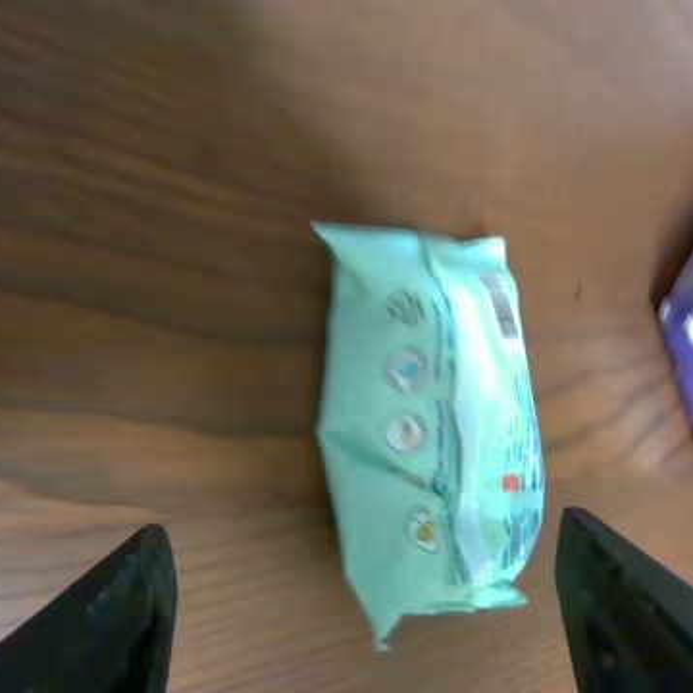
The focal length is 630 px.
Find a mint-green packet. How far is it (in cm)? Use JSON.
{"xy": [426, 422], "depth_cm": 17.6}
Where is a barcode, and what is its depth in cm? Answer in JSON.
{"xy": [491, 280], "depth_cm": 19.6}
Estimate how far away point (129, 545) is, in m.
0.083
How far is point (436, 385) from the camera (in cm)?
17.5
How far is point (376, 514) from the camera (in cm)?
17.9
